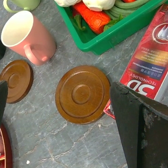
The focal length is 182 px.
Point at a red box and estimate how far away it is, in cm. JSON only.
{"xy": [160, 52], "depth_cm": 25.7}
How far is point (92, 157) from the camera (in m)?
0.287
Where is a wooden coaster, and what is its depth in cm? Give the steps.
Position in the image: (82, 94)
Edge pixels: (82, 65), (82, 124)
Size in the image = 124 - 65 = 59 px
Physical size ≈ 10.8 cm
Depth = focal length * physical size / size in the image = 182 * 10.8 / 59 = 33.3 cm
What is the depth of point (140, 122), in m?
0.095
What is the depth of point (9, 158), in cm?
35.2
